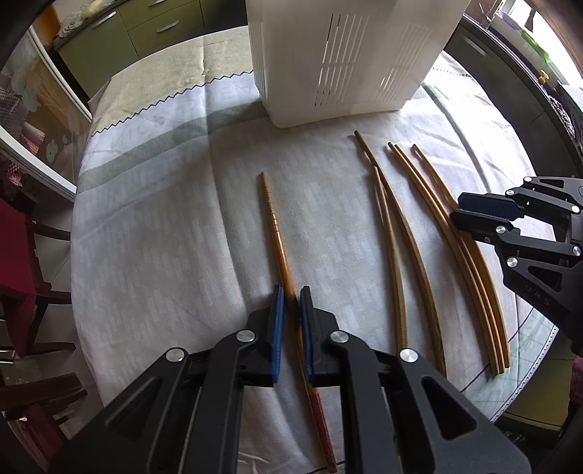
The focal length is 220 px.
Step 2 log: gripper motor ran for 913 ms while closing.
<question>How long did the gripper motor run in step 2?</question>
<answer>It ran for 913 ms.</answer>
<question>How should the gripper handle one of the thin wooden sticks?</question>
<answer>Grip gently near the middle</answer>
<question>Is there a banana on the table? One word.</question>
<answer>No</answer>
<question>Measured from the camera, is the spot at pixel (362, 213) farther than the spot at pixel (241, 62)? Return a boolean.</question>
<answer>false</answer>
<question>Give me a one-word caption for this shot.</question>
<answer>Sticks</answer>
